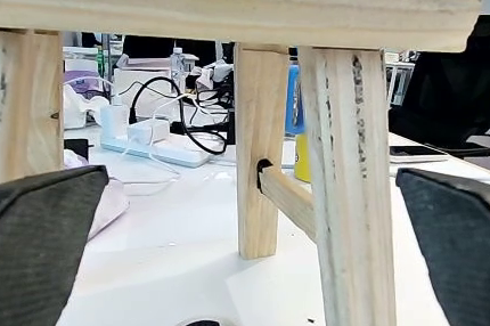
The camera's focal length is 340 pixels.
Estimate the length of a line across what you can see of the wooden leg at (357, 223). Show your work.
True span ≈ 3.4 cm
Opposite edges: (315, 226), (389, 221)
Apparent span = √((389 − 315)² + (226 − 221)²) = 74 px
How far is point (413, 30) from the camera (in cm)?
13.0
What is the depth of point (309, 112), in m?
0.147
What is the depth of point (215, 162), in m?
0.609
